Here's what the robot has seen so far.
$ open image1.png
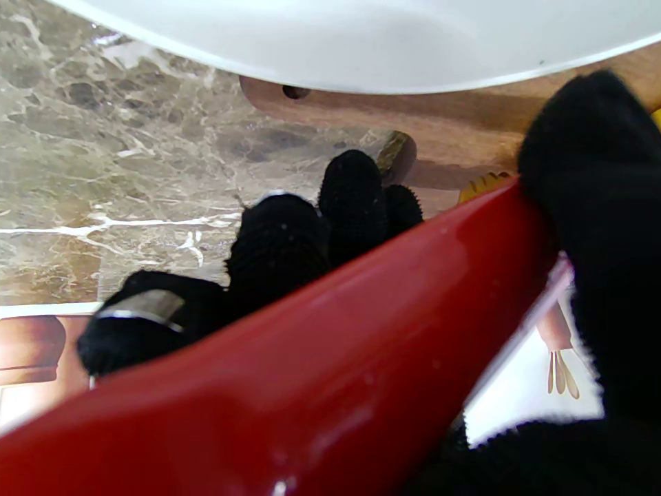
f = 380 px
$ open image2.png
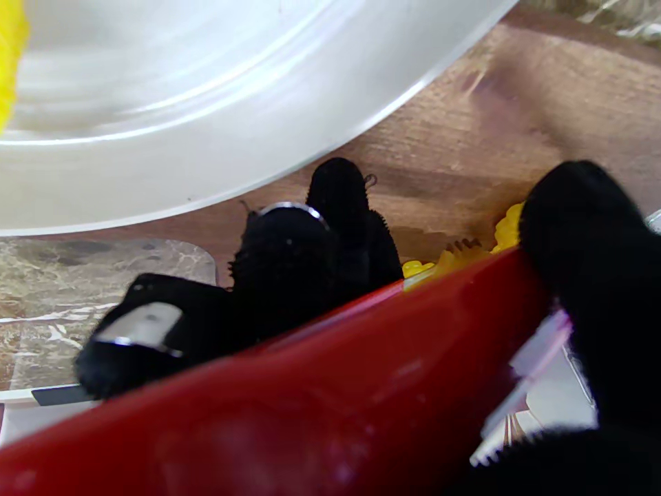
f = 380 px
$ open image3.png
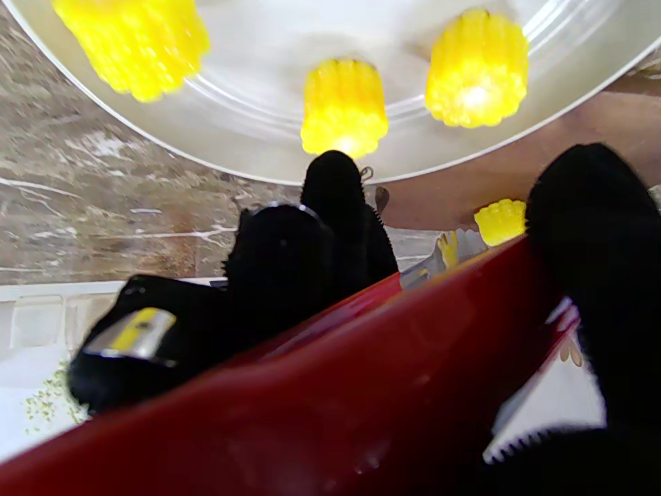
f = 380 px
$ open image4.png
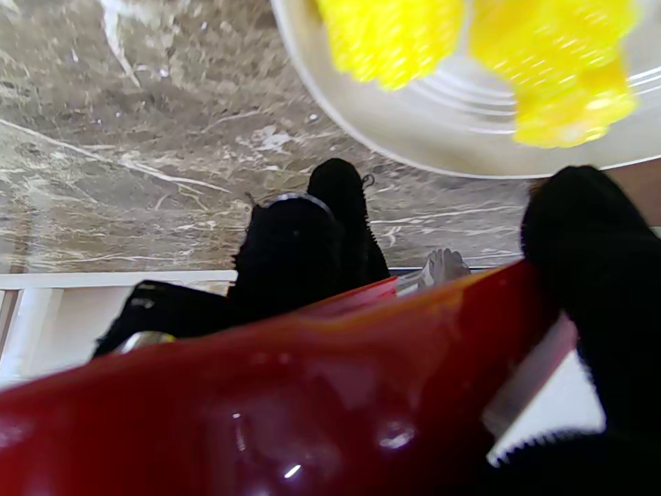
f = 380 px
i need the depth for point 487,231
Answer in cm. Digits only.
41.5

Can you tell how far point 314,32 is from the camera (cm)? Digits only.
12.4

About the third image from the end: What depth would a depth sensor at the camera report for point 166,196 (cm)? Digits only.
11.1

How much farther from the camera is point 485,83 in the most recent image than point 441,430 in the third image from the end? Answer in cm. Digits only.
12.4

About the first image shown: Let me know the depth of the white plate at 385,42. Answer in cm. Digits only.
9.8

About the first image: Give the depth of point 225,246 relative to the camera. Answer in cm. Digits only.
28.4

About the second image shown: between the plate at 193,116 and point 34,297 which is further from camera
point 34,297

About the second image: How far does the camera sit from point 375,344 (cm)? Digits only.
6.3

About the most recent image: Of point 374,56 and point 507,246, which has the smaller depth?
point 374,56

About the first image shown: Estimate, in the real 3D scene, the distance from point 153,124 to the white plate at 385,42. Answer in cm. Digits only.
10.2

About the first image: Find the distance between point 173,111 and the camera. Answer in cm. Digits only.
14.8

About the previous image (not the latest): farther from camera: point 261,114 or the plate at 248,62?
point 261,114

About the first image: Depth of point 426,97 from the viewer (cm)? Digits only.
14.1

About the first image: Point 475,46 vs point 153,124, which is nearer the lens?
point 475,46

